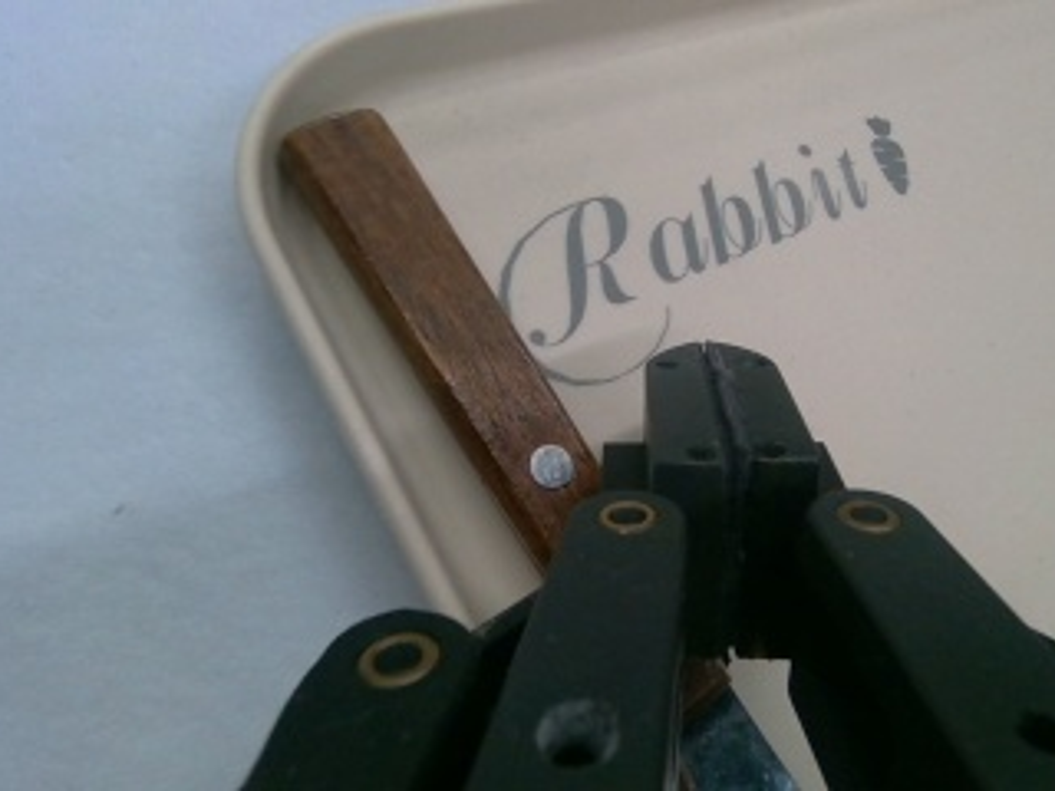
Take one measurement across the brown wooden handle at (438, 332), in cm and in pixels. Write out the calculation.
Physical span ≈ 1.5 cm
Edges: (406, 354), (494, 297)
Span in the image = sqrt((494 - 406)^2 + (354 - 297)^2) = 105 px
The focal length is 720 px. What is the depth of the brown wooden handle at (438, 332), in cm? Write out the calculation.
Depth = focal length * physical span / span in the image = 720 * 1.5 / 105 = 10.3 cm
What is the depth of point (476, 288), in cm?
10.2
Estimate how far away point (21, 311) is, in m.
0.097
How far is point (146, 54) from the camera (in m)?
0.116
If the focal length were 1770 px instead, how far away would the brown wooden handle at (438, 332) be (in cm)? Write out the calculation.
Depth = focal length * physical span / span in the image = 1770 * 1.5 / 105 = 25.3 cm
